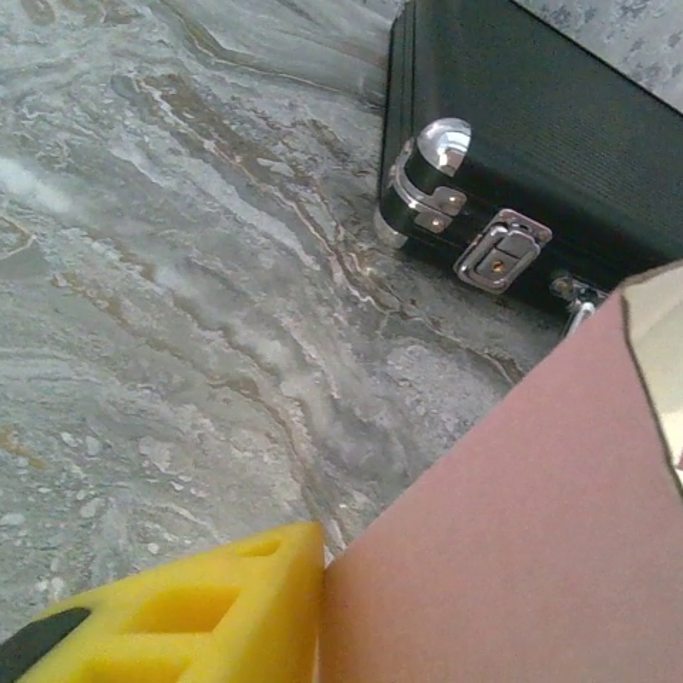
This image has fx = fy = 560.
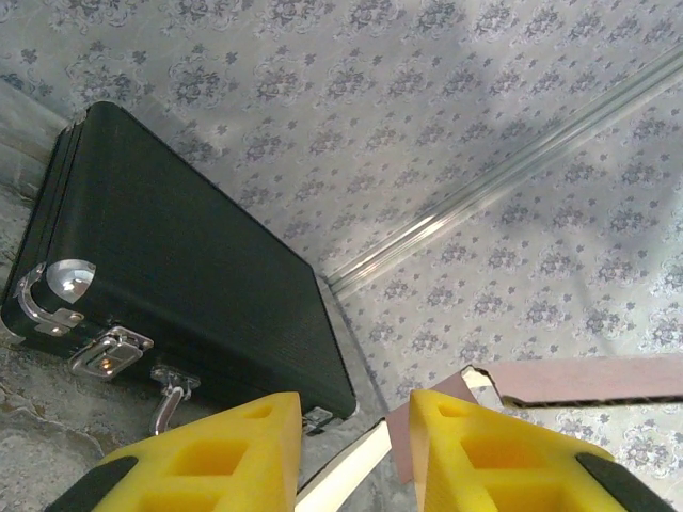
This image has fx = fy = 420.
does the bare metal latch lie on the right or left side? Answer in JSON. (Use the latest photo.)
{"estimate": "left"}

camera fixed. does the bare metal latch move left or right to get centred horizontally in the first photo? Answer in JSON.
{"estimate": "left"}

